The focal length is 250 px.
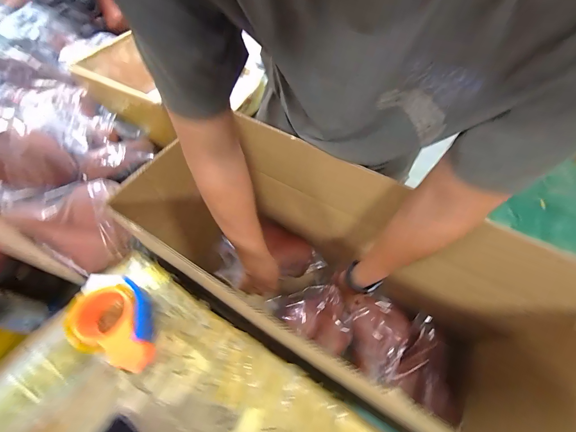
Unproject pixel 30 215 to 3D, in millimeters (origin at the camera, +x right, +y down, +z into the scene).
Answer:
(-508, 0, 501)

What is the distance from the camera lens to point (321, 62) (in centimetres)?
26.5

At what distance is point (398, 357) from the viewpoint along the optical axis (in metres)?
0.68

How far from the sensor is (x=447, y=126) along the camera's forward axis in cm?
26.1

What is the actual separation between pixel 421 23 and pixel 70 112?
0.72m

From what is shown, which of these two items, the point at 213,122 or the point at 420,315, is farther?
the point at 420,315

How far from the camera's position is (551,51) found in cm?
17.1

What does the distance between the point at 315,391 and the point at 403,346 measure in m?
0.41

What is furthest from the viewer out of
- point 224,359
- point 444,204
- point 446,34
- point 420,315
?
point 420,315

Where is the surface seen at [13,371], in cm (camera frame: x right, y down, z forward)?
(-39.9, 22.6, 36.9)

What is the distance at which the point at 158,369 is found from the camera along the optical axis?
40.6 cm

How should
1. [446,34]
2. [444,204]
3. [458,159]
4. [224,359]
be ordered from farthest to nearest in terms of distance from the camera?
[224,359] > [444,204] > [458,159] > [446,34]

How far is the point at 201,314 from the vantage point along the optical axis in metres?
0.45

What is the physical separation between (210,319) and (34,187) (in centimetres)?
43.9

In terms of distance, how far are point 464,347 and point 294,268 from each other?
539mm

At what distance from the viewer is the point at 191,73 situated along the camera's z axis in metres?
0.27

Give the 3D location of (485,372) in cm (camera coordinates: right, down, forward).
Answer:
(54.7, 43.3, 70.3)

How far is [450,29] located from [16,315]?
70.8cm

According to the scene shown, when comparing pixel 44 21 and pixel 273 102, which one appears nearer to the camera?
pixel 273 102

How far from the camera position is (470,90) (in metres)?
0.24

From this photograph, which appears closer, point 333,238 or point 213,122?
point 213,122

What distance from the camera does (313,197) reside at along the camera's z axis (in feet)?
2.01
